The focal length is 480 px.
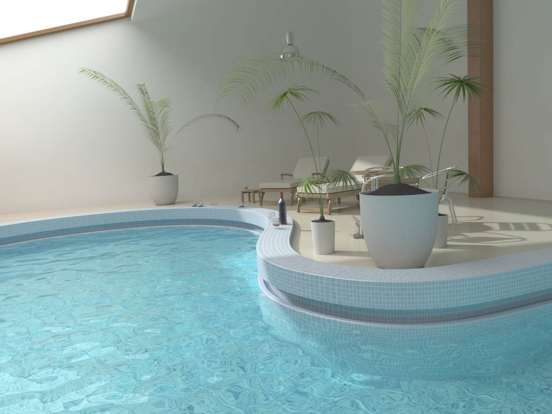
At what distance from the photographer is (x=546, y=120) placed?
7577 millimetres

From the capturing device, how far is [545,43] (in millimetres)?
7460

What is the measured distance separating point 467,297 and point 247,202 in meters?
7.01

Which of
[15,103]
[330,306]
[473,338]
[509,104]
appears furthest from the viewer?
[15,103]

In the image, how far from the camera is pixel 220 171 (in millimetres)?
11988

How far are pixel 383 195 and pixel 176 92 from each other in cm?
869

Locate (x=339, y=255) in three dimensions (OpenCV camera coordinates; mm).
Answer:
(619, 476, 4669)

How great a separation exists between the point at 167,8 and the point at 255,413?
1014cm

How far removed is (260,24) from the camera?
39.4ft

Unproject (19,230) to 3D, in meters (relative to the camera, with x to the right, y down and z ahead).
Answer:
(-4.33, 0.40, 8.08)

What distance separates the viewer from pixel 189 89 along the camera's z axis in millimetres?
11543

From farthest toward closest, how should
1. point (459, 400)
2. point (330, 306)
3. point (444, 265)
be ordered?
point (444, 265), point (330, 306), point (459, 400)

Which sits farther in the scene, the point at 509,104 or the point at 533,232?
the point at 509,104

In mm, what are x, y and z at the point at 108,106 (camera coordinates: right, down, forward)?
(-3842, -2300, 10939)

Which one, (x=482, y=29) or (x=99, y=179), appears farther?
(x=99, y=179)

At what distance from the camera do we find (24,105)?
1035 cm

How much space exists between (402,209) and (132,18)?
905cm

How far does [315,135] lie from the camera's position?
42.0 feet

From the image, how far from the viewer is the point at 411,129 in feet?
35.5

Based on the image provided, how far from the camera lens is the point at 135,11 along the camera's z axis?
1015 cm

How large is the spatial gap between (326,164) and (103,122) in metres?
5.18

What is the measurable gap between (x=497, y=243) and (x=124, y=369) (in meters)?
3.71
